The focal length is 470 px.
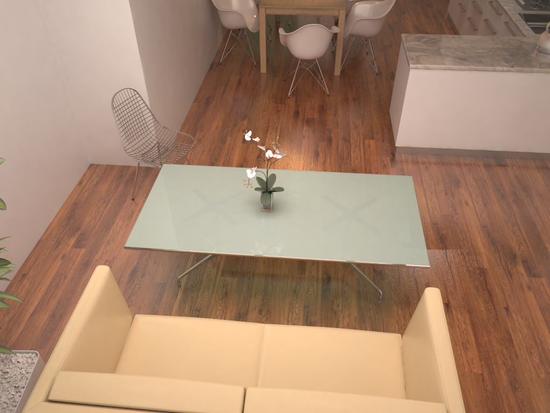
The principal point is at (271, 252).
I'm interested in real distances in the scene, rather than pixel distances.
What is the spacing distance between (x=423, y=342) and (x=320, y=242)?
0.96 m

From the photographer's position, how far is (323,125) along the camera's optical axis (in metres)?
5.16

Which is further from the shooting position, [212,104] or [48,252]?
[212,104]

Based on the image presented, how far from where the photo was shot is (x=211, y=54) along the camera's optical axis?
20.9 ft

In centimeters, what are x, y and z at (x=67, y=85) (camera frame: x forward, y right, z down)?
(410, -176, -144)

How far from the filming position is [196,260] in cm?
365

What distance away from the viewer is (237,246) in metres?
2.94

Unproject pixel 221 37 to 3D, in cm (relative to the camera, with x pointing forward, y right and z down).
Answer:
(694, -73, -314)

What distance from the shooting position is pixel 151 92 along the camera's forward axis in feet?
13.7

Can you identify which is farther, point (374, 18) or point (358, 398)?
point (374, 18)

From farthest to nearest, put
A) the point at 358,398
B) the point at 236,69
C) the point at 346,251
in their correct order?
1. the point at 236,69
2. the point at 346,251
3. the point at 358,398

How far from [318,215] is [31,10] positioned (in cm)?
266

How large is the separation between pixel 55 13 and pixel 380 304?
10.9 ft

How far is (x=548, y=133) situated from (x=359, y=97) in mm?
2098

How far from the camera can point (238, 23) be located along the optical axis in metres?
5.98

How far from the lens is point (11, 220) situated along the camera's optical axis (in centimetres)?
347

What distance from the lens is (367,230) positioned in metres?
3.03

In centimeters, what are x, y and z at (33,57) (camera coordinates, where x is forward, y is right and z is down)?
(362, -181, -148)

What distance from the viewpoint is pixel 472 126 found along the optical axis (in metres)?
4.44

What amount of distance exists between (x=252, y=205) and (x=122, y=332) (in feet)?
3.97

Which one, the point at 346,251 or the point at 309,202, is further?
the point at 309,202

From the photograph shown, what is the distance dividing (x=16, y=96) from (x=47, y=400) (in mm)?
2472

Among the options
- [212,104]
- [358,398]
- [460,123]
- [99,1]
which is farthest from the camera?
[212,104]
